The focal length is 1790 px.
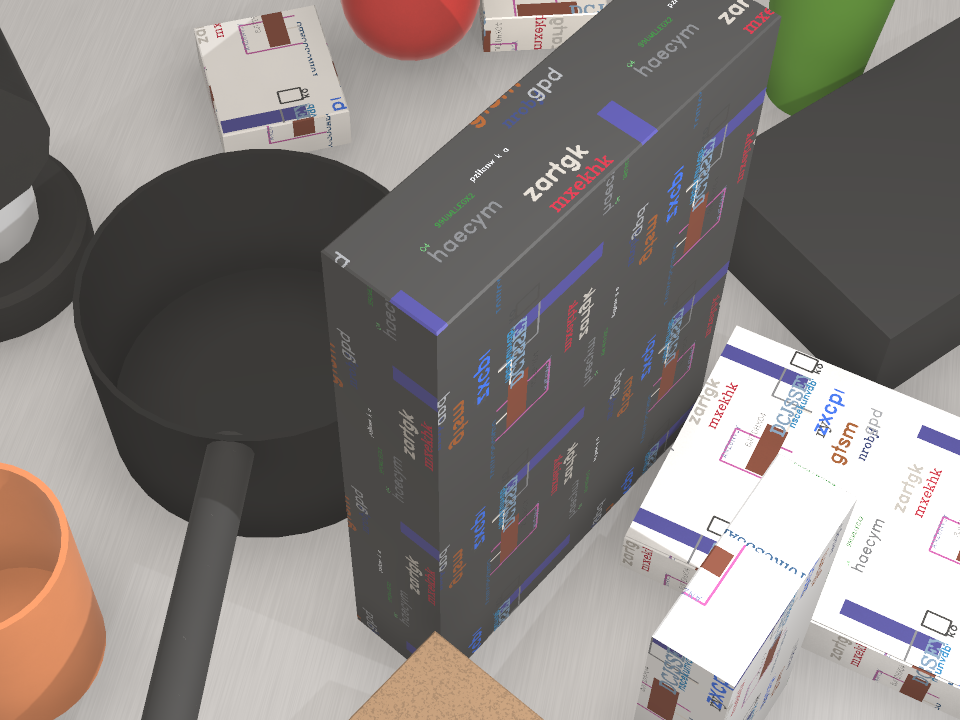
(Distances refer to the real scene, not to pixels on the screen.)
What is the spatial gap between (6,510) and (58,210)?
196mm

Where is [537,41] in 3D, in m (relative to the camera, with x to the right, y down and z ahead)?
(0.034, -0.187, 1.051)

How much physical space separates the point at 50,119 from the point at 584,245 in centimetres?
47.7

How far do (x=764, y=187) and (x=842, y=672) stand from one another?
0.819 ft

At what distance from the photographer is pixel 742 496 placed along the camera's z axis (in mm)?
858

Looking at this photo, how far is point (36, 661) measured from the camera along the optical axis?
773 mm

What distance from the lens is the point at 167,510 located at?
2.891 ft

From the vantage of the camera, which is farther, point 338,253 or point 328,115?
point 328,115

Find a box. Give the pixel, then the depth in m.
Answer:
(748, 603), 0.660 m

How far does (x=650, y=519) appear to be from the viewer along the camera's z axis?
0.850m

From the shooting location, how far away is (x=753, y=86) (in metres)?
0.696

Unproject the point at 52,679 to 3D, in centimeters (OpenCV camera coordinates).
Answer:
(-18.9, 14.2, 79.3)

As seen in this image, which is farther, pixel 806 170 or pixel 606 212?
pixel 806 170

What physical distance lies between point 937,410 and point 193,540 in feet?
1.230

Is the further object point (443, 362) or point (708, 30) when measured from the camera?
point (708, 30)

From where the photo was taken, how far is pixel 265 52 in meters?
1.016

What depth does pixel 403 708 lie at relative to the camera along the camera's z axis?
72.6 centimetres

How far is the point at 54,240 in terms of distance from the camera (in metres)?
0.930
